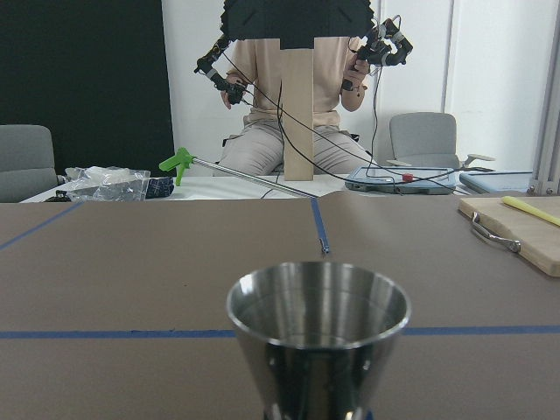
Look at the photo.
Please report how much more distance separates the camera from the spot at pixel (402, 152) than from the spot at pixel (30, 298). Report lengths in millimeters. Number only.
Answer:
2041
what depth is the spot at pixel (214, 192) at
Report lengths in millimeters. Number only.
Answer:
1188
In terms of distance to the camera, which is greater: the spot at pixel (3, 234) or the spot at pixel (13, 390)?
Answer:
spot at pixel (3, 234)
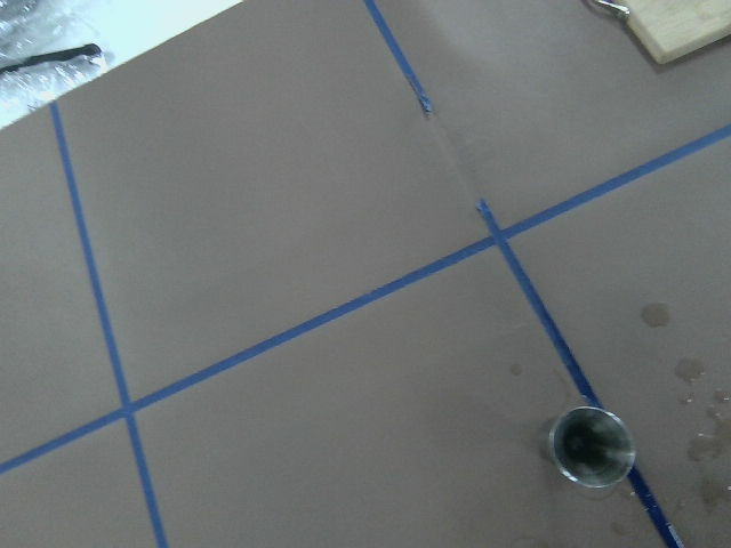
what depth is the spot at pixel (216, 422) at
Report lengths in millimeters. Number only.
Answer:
504
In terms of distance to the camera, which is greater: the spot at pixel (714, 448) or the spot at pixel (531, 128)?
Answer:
spot at pixel (531, 128)
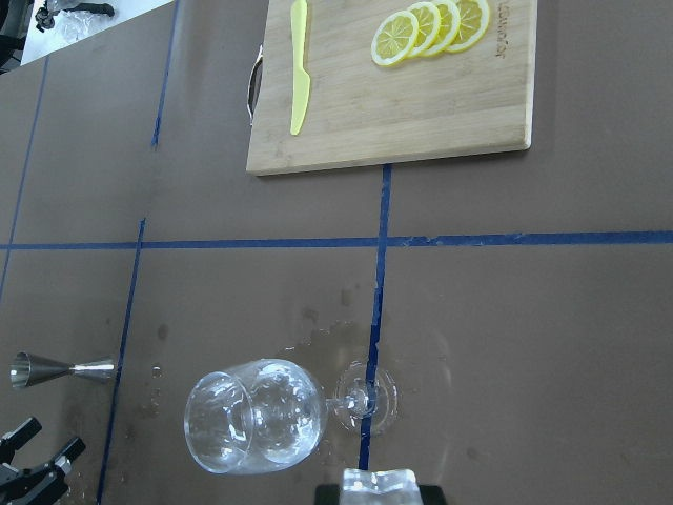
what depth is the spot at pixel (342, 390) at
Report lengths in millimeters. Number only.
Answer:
490
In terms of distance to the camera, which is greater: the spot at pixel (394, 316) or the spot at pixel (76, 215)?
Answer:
spot at pixel (76, 215)
